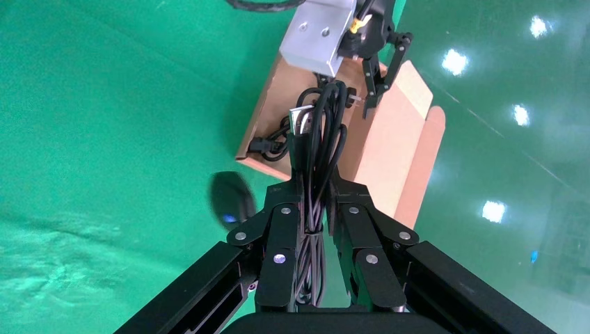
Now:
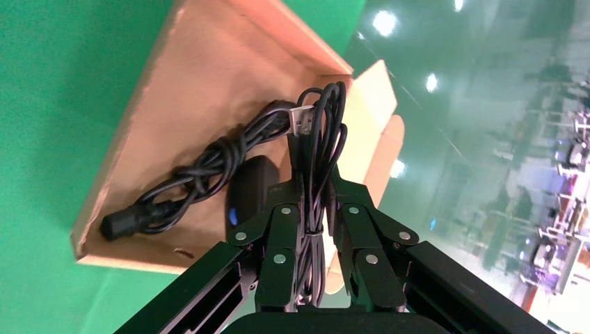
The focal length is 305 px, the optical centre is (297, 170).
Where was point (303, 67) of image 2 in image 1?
[357, 70]
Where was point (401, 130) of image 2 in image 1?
[443, 117]
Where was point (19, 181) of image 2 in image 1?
[216, 122]
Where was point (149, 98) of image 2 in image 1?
[271, 85]
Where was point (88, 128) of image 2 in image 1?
[243, 99]
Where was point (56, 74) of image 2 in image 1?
[233, 72]
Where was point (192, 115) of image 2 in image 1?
[292, 96]
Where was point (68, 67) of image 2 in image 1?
[238, 69]
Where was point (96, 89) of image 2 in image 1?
[248, 80]
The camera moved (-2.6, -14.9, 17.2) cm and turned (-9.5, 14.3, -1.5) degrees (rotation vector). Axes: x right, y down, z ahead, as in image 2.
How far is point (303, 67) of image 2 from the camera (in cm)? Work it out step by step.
In image 1: (357, 70)
Lens distortion: small
With the camera's turn undone = (357, 70) rotated by (9.5, -14.3, 1.5) degrees = (285, 13)
Shift in y = 13 - 67 = -54 px
Pixels from centre = 13 - 170 = -157 px
Depth = (focal length * move down - pixels from centre * move ahead) / shift = (305 * (-14.9) - (-157) * 17.2) / (-54) = (-4544.5 - (-2700.4)) / (-54) = -1844.1 / (-54) = 34.1 cm
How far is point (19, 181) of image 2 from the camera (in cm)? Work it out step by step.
In image 1: (216, 122)
Lens distortion: small
With the camera's turn undone = (216, 122) rotated by (9.5, -14.3, 1.5) degrees = (123, 56)
Shift in y = 56 - 181 = -125 px
Pixels from centre = 56 - 170 = -114 px
Depth = (focal length * move down - pixels from centre * move ahead) / shift = (305 * (-14.9) - (-114) * 17.2) / (-125) = (-4544.5 - (-1960.8)) / (-125) = -2583.7 / (-125) = 20.7 cm
